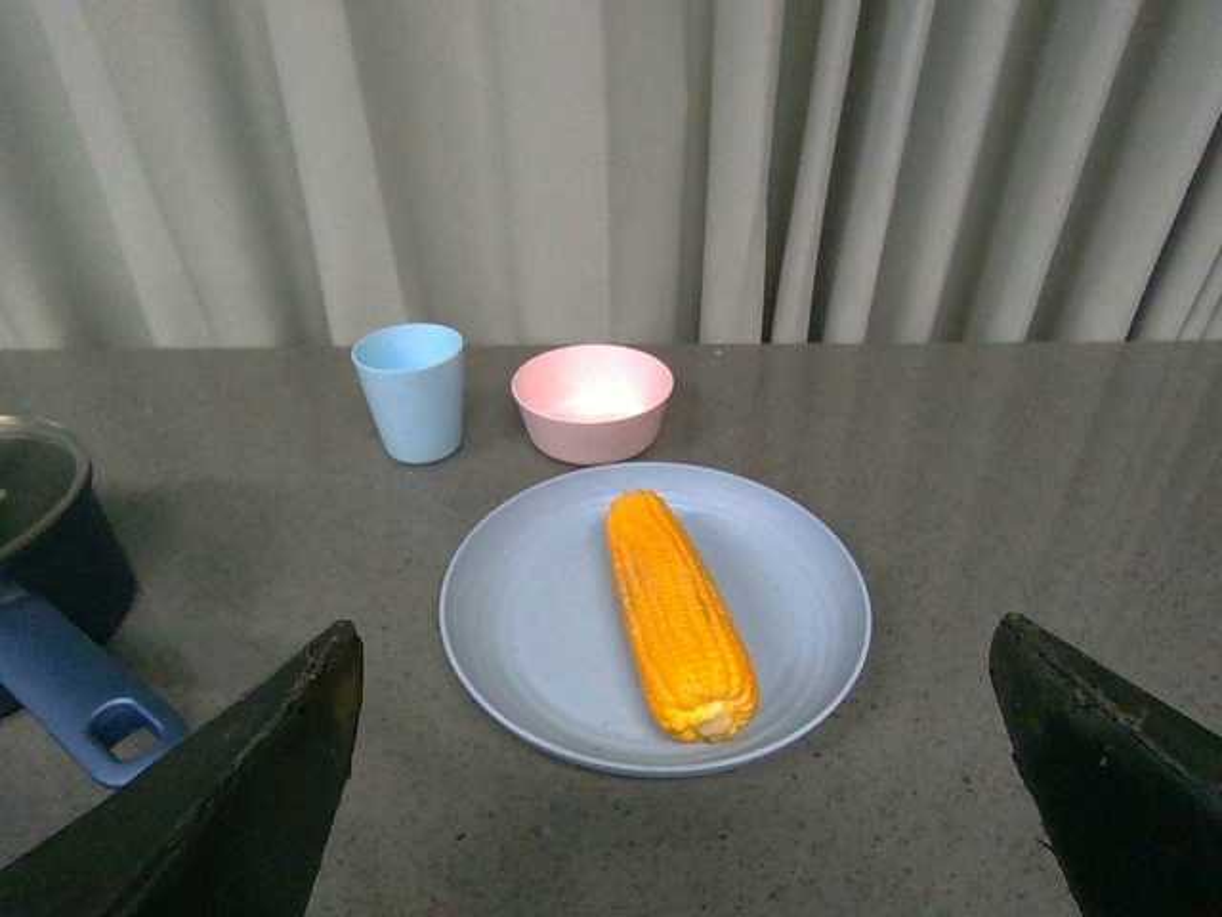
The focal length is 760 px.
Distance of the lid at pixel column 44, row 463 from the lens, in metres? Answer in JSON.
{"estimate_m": 0.432}
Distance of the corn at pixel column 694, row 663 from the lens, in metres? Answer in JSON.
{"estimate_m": 0.332}
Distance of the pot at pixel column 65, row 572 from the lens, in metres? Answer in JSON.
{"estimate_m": 0.366}
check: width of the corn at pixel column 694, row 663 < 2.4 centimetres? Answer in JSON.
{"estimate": false}
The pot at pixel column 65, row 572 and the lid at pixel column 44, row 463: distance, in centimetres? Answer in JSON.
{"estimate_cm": 10.4}
